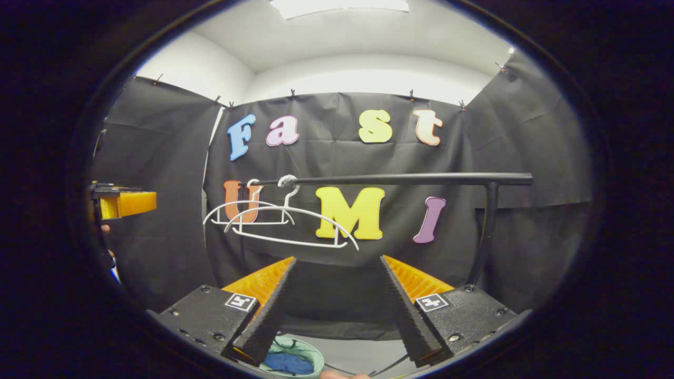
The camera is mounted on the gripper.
Pixel column 416, row 133 is how far from the camera? Use inches. Number only.
Answer: 33.5
Compute the depth of pixel column 226, row 169 in camera coordinates. Use inches. Number only.
Answer: 34.9
Guess how far pixel column 456, row 258 is from the lens. Use inches. Number only.
Answer: 29.9
distance camera pixel column 273, row 245
Use inches. Number only.
Answer: 34.0
depth of pixel column 300, row 130
Use inches. Number only.
Answer: 36.5
Distance of pixel column 407, row 239 from the lens? Use inches. Number only.
Answer: 32.5
